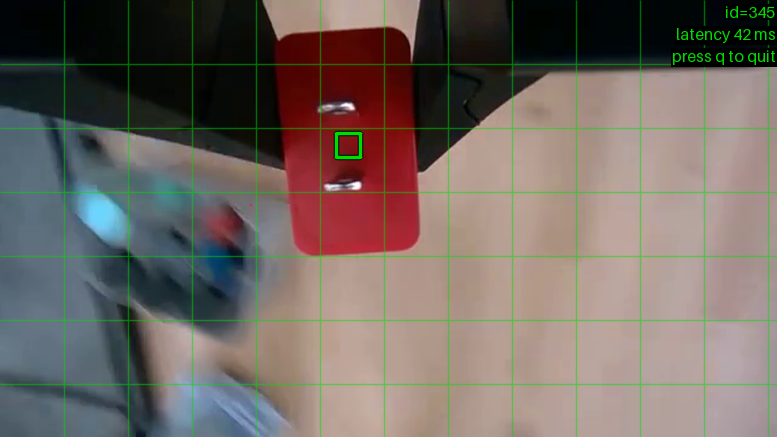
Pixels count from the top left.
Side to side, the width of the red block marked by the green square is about 1.1 inches.
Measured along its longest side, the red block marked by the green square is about 1.8 inches.
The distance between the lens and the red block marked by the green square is 3.3 inches.
